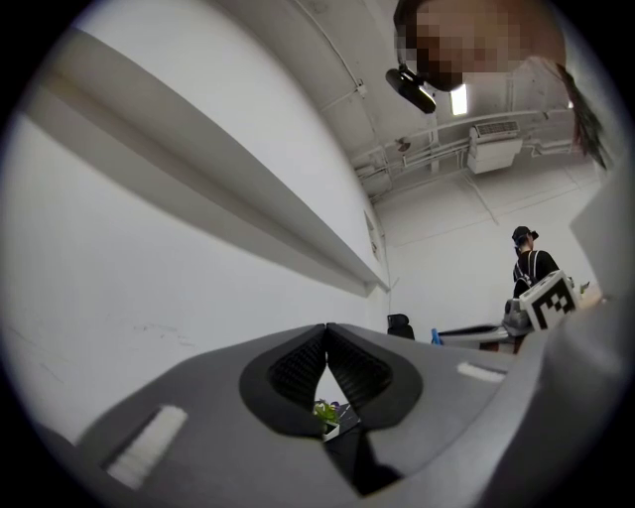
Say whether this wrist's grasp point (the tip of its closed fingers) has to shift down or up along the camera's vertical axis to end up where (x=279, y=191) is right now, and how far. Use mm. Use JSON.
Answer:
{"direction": "up", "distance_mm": 235}

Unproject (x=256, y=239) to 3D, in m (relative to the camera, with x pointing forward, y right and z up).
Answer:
(0.473, -0.209, 0.044)

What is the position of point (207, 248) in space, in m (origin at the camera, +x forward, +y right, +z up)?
(0.329, -0.283, 0.011)

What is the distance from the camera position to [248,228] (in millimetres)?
454

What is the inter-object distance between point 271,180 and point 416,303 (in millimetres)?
2045

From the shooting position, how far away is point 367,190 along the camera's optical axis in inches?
88.46

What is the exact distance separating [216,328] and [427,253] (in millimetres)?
2274

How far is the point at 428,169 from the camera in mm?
2003

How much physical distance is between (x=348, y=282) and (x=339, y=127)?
5.648 ft

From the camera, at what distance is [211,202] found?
0.357m

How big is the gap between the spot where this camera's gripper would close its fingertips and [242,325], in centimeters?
35.8

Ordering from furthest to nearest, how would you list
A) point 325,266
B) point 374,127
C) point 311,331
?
point 374,127 → point 325,266 → point 311,331

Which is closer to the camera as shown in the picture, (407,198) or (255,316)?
(255,316)

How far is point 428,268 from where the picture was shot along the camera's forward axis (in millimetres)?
1715

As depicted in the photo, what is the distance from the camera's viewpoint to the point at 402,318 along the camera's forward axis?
5.049 feet

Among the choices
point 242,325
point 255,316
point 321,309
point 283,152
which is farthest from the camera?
point 321,309

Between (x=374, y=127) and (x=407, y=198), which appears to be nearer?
(x=374, y=127)

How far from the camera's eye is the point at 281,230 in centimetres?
58.4

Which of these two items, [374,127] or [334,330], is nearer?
[334,330]

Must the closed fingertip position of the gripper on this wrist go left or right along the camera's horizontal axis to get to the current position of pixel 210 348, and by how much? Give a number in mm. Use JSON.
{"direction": "left", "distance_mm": 260}

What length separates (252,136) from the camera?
12.43 inches

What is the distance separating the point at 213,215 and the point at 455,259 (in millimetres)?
2384

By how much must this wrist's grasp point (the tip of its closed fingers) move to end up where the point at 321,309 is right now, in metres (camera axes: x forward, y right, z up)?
(0.588, 0.004, -0.220)

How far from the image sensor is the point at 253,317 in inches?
15.38

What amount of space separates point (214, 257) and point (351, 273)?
3.168ft

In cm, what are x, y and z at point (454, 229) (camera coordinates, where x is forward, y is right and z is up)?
(164.6, 188.0, 32.1)

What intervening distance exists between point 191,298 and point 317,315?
513 mm
